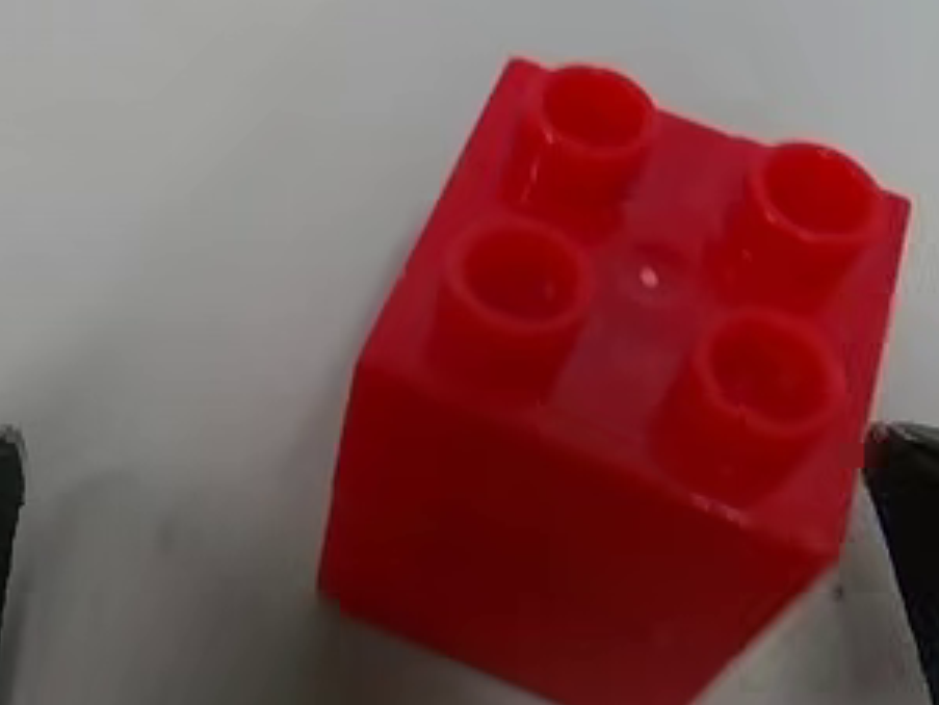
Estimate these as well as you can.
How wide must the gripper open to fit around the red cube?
I'd estimate 31 mm.
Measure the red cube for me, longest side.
around 45 mm
